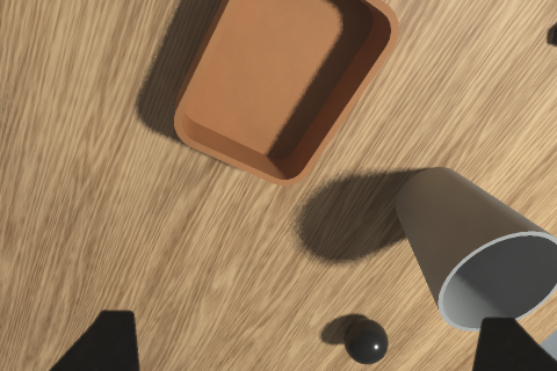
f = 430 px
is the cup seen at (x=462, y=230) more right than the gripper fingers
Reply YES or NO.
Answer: YES.
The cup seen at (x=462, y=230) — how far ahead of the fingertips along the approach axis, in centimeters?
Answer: Around 17.4 centimeters forward.
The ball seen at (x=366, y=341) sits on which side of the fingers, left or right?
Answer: Right, judging by the image.
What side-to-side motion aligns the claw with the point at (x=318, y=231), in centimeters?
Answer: I'd say 2.7 centimeters to the right.
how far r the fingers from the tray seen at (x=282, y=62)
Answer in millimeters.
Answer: The tray seen at (x=282, y=62) is 222 millimeters away.
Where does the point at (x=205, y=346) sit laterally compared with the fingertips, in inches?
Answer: 3.0 inches to the left.
